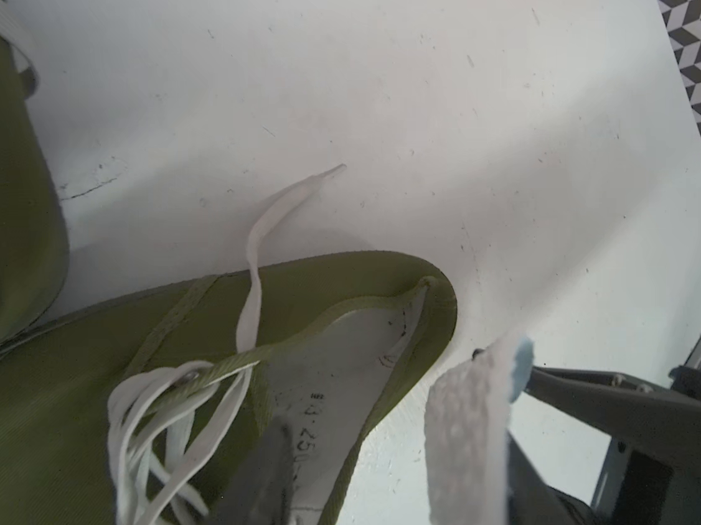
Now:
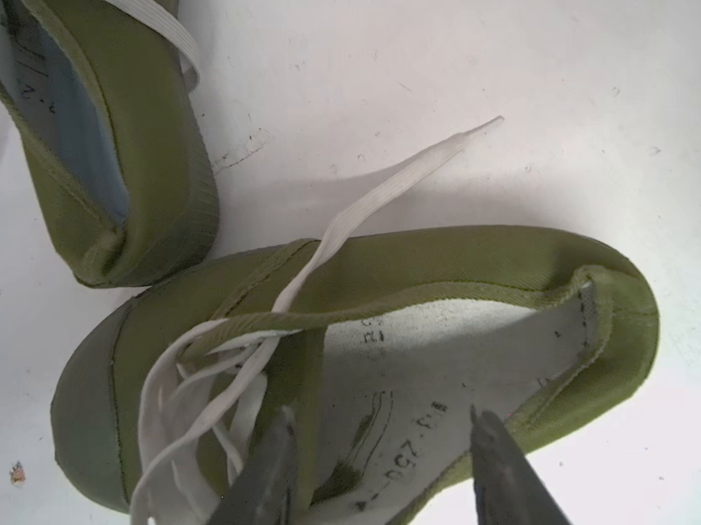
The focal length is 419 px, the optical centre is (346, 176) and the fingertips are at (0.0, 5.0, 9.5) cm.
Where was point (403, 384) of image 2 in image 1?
[284, 387]
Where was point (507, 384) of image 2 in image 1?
[361, 367]
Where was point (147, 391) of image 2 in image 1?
[127, 447]
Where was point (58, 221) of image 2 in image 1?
out of view
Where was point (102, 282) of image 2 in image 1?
out of view
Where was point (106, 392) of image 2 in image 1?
out of view
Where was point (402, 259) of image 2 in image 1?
[312, 284]
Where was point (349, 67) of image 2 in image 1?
[215, 107]
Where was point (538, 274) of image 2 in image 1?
[392, 284]
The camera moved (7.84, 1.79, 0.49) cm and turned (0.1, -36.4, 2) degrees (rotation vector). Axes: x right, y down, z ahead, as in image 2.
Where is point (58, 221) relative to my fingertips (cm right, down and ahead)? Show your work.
In image 1: out of view, so can't triangulate
Depth: about 19.2 cm
Right of the camera: about -13.3 cm
Down from the camera: about 1.9 cm
Offset = (right, down, depth) - fingertips = (-13.3, 1.9, 19.2) - (0.0, 5.0, 9.5) = (-13.3, -3.1, 9.7) cm
Between the fingers? no
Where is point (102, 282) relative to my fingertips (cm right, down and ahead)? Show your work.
In image 1: out of view, so can't triangulate
Depth: about 18.2 cm
Right of the camera: about -10.7 cm
Down from the camera: about 4.3 cm
Offset = (right, down, depth) - fingertips = (-10.7, 4.3, 18.2) - (0.0, 5.0, 9.5) = (-10.7, -0.7, 8.7) cm
Between the fingers? no
